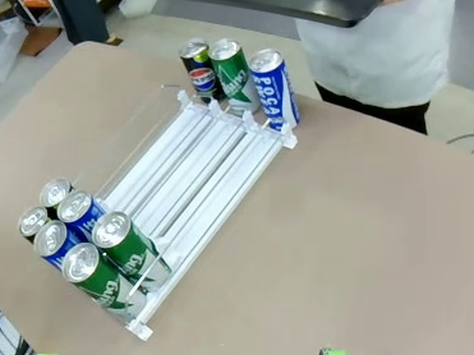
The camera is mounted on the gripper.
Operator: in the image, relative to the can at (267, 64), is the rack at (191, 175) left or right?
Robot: Left
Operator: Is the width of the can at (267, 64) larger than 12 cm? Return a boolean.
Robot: False
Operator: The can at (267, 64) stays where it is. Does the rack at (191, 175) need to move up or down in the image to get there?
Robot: Up
